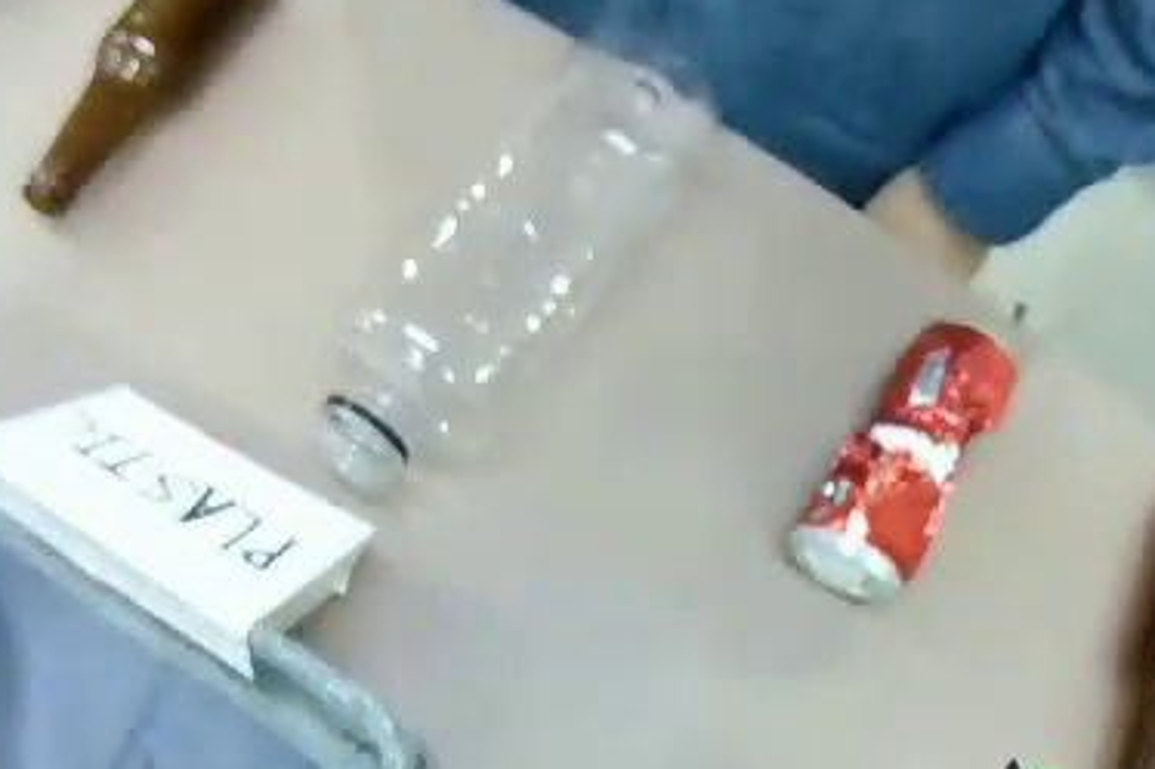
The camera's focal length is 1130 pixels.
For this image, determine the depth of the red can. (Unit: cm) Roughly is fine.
46

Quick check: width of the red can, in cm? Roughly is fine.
5

